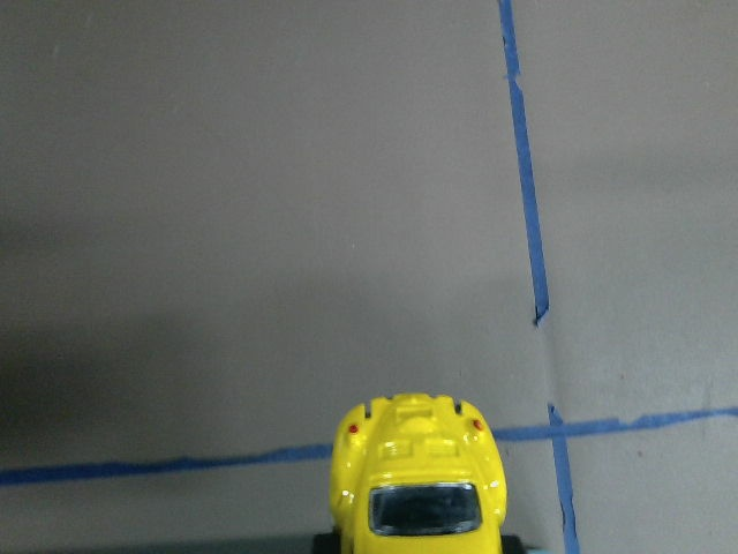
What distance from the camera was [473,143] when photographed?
37.7 centimetres

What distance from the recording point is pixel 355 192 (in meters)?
0.369

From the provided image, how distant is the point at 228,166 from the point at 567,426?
287mm

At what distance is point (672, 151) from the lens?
0.376 meters

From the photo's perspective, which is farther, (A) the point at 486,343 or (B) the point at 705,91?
(B) the point at 705,91

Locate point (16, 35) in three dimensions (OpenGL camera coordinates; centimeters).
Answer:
(-24.8, 16.9, -37.2)

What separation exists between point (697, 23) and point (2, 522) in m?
0.585

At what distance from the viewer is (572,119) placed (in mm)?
379

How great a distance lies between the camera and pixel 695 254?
366mm

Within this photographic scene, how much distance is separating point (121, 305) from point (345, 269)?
14.9 cm

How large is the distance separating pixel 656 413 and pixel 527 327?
0.102 meters

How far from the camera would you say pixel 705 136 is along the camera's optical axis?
378 millimetres

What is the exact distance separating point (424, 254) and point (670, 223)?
0.565 feet

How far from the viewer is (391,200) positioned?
1.212 feet

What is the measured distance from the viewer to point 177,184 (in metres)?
0.363

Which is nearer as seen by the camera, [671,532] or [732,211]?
[671,532]

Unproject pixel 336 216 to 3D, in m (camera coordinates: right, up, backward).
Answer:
(-0.023, 0.040, -0.366)

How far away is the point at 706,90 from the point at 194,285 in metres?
0.390

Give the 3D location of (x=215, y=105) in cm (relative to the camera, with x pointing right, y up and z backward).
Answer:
(-10.8, 11.9, -37.3)

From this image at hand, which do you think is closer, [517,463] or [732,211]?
[517,463]

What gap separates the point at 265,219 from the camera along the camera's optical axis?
0.363 metres
